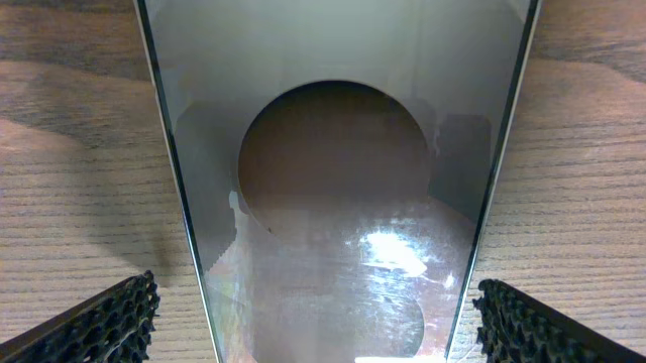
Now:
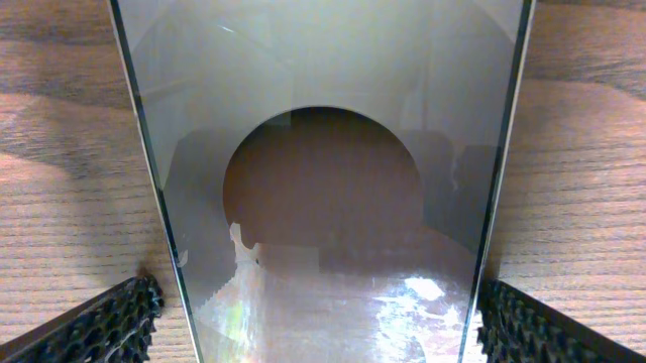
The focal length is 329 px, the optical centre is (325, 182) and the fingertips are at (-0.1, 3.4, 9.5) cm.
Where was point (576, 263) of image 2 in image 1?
[564, 234]
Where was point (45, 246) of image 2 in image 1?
[57, 216]
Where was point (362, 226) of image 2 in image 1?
[371, 196]
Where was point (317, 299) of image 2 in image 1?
[325, 265]
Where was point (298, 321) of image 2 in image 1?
[306, 286]
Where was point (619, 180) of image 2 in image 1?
[608, 157]
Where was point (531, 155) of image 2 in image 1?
[529, 132]
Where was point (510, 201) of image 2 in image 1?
[507, 175]
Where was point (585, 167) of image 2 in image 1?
[579, 144]
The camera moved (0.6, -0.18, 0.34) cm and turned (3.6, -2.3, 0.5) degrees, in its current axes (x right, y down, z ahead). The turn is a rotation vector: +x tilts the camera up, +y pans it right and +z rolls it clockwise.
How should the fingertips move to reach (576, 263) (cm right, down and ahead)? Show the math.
Match in image 1: (564, 234)
Lens distortion: small
Without the rotation = (564, 234) rotated by (-3.6, 2.3, -0.5) degrees = (588, 255)
Disparity in x = 588 − 576 = 12 px
Pixels from centre = 588 − 325 = 263 px
Depth = (focal length × move right − pixels from centre × move ahead) ÷ disparity = (329 × 0.6 − 263 × 0.34) ÷ 12 = (197.4 − 89.42) ÷ 12 = 107.98 ÷ 12 = 9.0 cm
Right of the camera ≈ 7.0 cm
Down from the camera ≈ 2.3 cm
From the fingertips = (right, down, depth) − fingertips = (7.0, 2.3, 9.0) − (-0.1, 3.4, 9.5) = (7.1, -1.1, -0.5) cm
Between the fingers? no
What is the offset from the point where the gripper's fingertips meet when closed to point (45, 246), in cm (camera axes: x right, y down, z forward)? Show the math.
Match in image 1: (57, 216)
Lens distortion: small
Without the rotation = (57, 216) rotated by (-3.6, 2.3, -0.5) degrees = (77, 238)
Disparity in x = 77 − 45 = 32 px
Pixels from centre = 77 − 325 = -248 px
Depth = (focal length × move right − pixels from centre × move ahead) ÷ disparity = (329 × 0.6 − (-248) × 0.34) ÷ 32 = (197.4 − (-84.32)) ÷ 32 = 281.72 ÷ 32 = 8.8 cm
Right of the camera = (x − centre x) × depth ÷ focal length = (45 − 325) × 8.8 ÷ 329 = -7.5 cm
Down from the camera = (y − centre y) × depth ÷ focal length = (246 − 182) × 8.8 ÷ 329 = 1.7 cm
From the fingertips = (right, down, depth) − fingertips = (-7.5, 1.7, 8.8) − (-0.1, 3.4, 9.5) = (-7.4, -1.7, -0.7) cm
Between the fingers? no
